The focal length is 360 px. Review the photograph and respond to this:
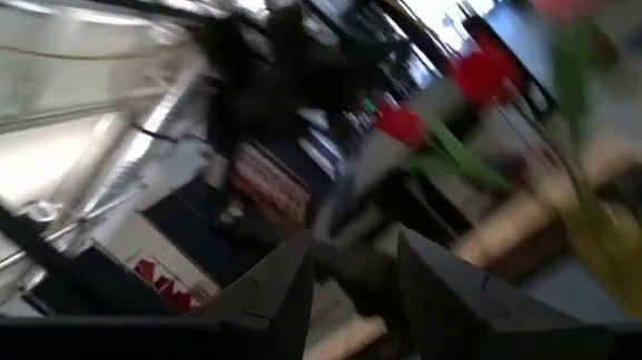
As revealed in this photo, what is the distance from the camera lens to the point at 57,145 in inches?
154.54

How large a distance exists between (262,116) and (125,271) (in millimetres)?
2805

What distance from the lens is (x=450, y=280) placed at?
0.234 ft

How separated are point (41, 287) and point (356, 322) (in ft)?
8.092

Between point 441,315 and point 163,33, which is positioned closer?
point 441,315

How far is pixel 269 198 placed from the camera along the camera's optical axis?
194.46 inches

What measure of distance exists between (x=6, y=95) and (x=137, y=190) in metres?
2.349

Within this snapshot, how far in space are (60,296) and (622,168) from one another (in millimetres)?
2901

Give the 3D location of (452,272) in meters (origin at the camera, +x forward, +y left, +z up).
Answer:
(0.074, -0.027, -0.019)

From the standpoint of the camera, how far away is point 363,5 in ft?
3.450

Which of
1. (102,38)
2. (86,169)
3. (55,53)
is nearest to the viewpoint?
(55,53)

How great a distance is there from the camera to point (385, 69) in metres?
0.311

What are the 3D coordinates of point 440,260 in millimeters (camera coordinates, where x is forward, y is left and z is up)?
(81, -27, -18)

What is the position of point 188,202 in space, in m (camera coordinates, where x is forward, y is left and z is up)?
(3.586, 1.312, -0.226)

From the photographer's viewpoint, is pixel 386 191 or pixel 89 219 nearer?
pixel 386 191

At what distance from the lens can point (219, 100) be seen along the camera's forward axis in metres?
0.401

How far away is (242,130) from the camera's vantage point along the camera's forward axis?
16.63 inches

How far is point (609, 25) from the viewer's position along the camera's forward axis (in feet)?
9.362

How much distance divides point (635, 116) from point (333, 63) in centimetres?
226.8

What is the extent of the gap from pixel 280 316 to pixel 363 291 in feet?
1.581

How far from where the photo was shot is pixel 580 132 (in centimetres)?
27.4

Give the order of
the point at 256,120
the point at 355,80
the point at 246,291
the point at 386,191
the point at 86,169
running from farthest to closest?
the point at 86,169 → the point at 386,191 → the point at 256,120 → the point at 355,80 → the point at 246,291

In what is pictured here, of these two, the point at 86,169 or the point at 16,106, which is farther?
the point at 86,169
